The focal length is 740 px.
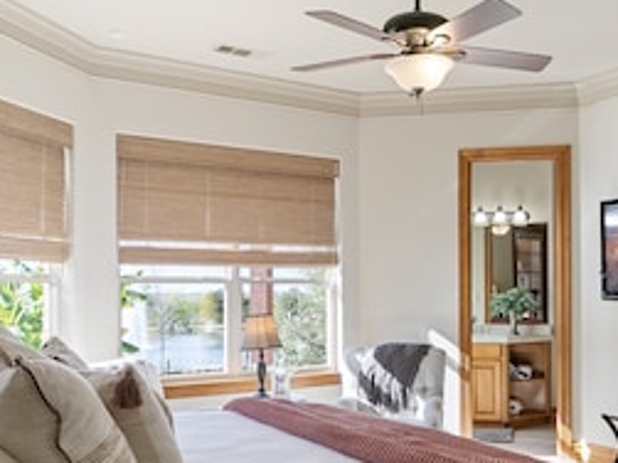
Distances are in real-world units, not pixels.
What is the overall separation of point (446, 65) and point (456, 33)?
0.14 metres

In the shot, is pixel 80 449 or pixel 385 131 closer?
pixel 80 449

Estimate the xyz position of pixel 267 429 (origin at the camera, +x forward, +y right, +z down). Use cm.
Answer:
(291, -16, 79)

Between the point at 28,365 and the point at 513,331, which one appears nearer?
the point at 28,365

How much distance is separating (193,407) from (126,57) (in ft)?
7.59

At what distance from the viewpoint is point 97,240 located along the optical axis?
4800 millimetres

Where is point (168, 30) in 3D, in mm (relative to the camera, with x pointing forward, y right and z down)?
(4614, -796, -1164)

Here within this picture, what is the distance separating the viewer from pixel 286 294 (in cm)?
560

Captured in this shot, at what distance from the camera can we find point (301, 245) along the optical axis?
553 centimetres

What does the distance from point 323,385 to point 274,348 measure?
830mm

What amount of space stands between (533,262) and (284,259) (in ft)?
12.2

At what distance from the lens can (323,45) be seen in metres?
4.77

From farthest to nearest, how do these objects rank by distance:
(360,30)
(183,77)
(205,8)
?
(183,77) → (205,8) → (360,30)

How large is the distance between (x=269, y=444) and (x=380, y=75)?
10.7ft

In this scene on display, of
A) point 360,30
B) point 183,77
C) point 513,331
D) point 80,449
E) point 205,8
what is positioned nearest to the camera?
point 80,449

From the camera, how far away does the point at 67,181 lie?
474cm

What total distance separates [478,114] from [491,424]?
3.03 m

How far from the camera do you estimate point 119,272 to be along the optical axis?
16.2 ft

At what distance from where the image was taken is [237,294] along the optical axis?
17.7 feet

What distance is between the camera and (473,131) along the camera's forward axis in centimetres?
560

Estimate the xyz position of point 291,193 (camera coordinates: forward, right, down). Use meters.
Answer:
(5.53, -0.10, -0.27)

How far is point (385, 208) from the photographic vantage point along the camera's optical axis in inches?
226
